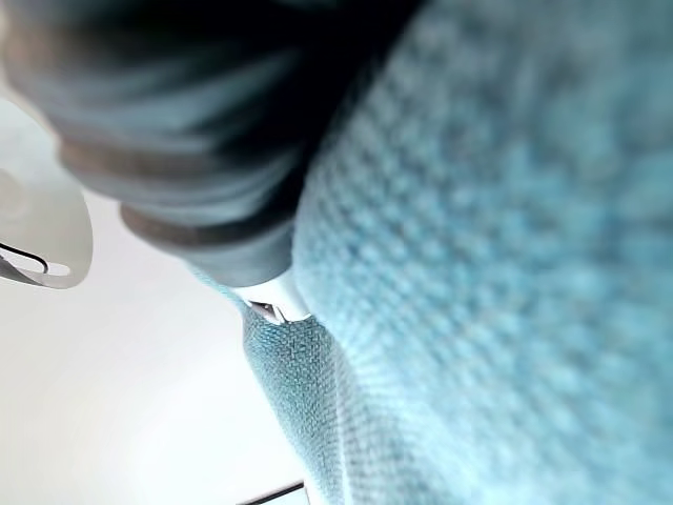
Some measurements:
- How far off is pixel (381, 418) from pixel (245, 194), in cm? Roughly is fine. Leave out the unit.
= 6
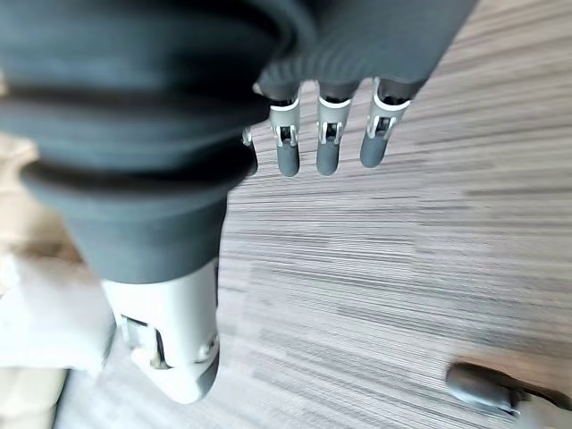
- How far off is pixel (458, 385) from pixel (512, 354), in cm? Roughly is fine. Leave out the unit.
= 10
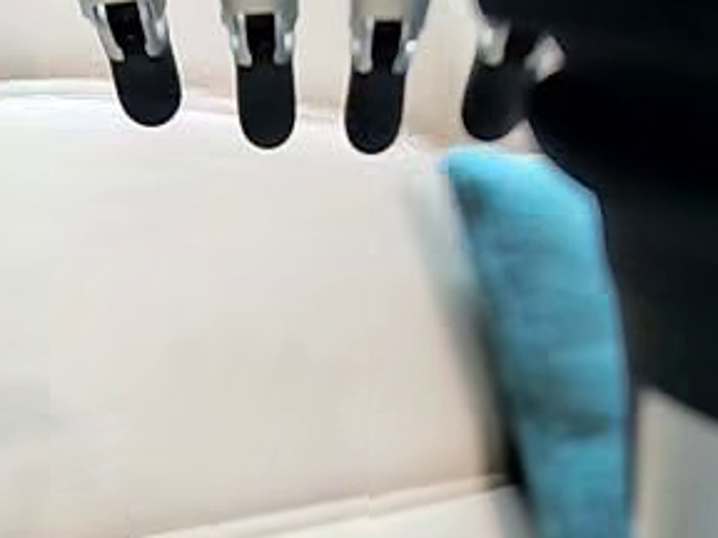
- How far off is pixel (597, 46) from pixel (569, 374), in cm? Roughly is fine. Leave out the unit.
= 32
